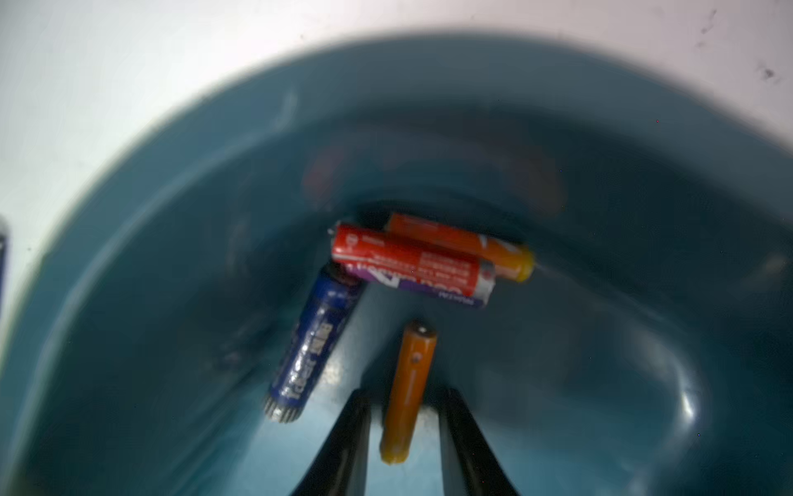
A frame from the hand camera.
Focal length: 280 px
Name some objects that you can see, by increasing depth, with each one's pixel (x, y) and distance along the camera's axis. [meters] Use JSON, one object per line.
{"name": "red battery", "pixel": [390, 260], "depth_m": 0.073}
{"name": "orange battery", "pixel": [511, 261], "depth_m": 0.078}
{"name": "blue battery", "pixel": [335, 294], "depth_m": 0.080}
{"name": "orange battery", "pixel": [419, 342], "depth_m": 0.086}

